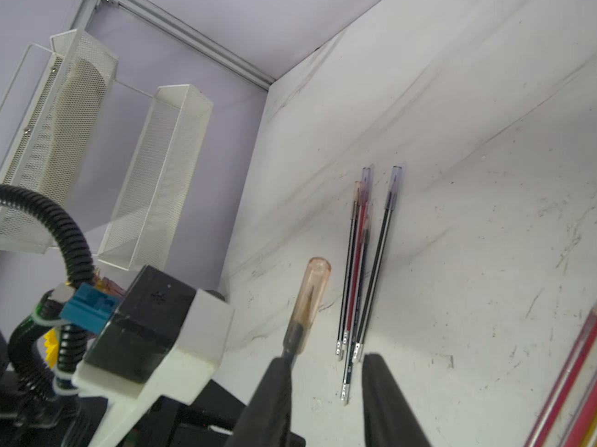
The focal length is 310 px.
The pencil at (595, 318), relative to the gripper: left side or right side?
right

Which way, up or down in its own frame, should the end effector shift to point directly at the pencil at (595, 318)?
down

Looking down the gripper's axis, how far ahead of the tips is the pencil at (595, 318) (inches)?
2.8 in

